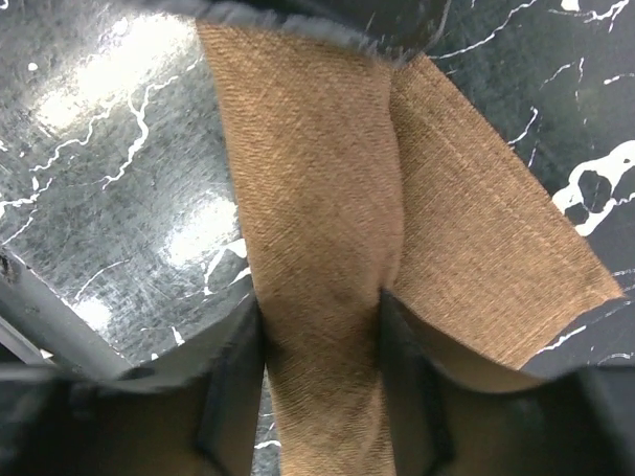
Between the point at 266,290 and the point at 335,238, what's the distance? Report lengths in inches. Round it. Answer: 1in
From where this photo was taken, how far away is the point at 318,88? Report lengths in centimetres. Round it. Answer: It's roughly 10cm from the lens.
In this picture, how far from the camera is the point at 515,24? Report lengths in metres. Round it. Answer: 0.12m.
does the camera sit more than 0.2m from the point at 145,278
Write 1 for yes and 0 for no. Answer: 0
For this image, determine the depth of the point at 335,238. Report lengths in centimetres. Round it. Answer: Looks like 11cm.
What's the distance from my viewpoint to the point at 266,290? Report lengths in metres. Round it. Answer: Roughly 0.12m from the viewpoint.
